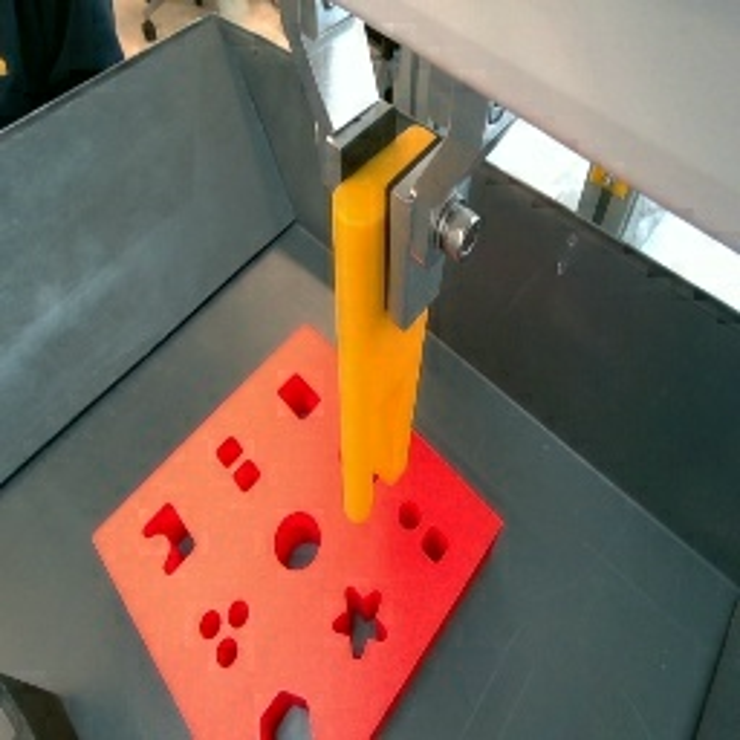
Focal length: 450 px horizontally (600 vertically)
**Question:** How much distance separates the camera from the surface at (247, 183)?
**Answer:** 547 mm

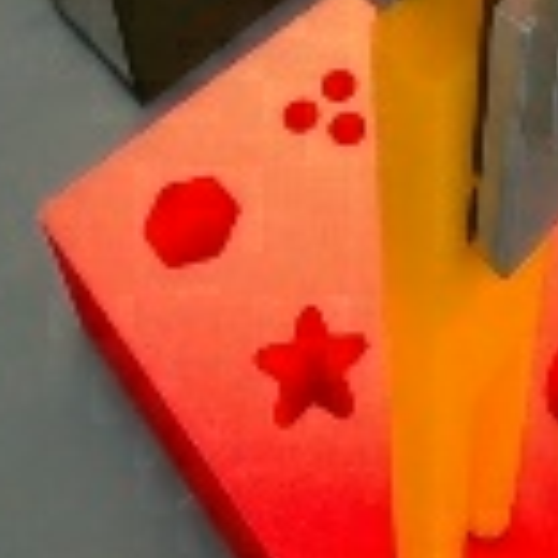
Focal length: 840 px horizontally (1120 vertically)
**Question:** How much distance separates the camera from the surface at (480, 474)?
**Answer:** 213 mm

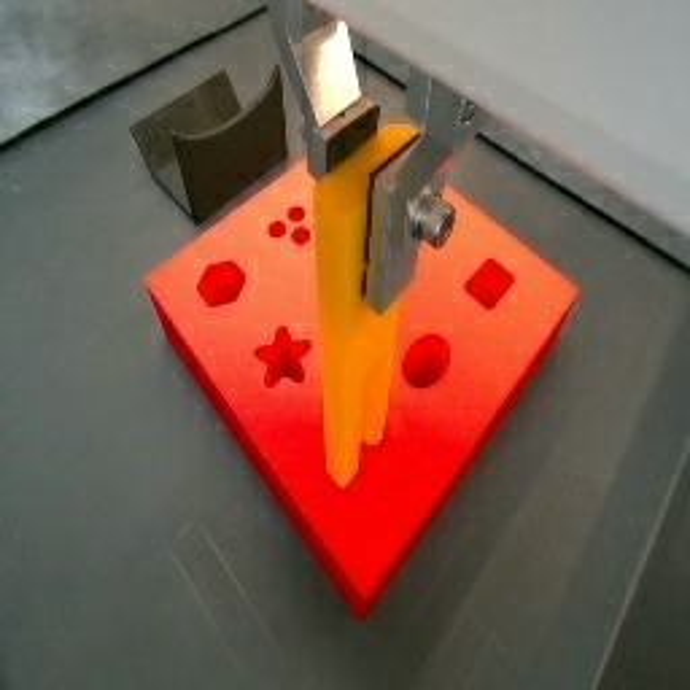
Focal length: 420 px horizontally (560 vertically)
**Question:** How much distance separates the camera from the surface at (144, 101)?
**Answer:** 509 mm

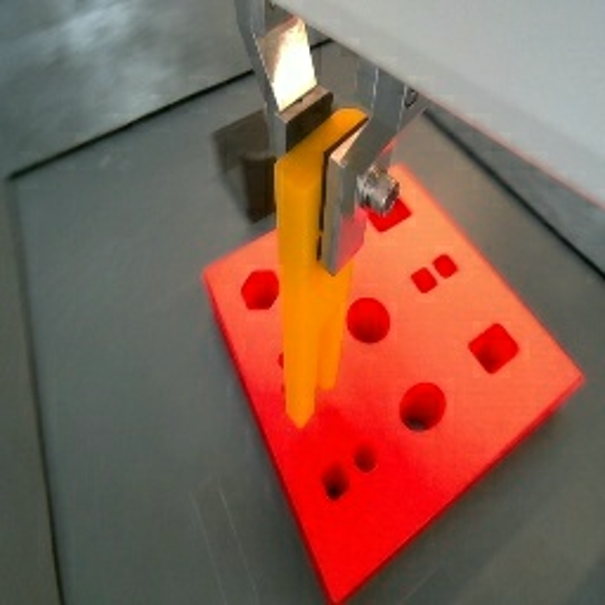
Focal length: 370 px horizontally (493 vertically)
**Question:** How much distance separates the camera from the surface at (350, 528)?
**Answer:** 239 mm

